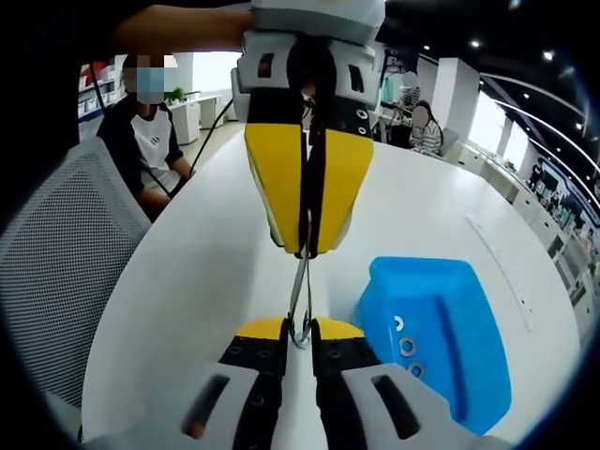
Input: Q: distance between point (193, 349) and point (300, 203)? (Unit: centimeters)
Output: 14.4 cm
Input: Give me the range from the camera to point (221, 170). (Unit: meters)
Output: 0.351 m
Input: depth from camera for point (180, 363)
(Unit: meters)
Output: 0.107 m
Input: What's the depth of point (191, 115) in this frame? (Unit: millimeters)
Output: 2540 mm
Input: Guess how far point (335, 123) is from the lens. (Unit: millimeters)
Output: 70 mm
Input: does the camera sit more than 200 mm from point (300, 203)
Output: No
